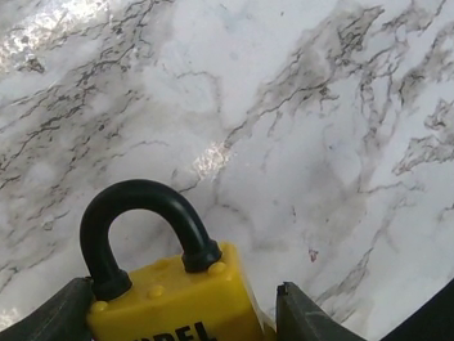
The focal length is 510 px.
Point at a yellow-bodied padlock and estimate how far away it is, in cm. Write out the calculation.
Pixel: (184, 339)
Opposite edges: (89, 323), (240, 264)
Size in pixels = √((240 - 89)² + (323 - 264)²) = 162 px
Physical size ≈ 4.2 cm
Distance = focal length × physical size / size in pixels = 510 × 4.2 / 162 = 13.2 cm
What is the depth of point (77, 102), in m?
0.23
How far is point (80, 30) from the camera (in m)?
0.22
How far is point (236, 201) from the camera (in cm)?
27.3
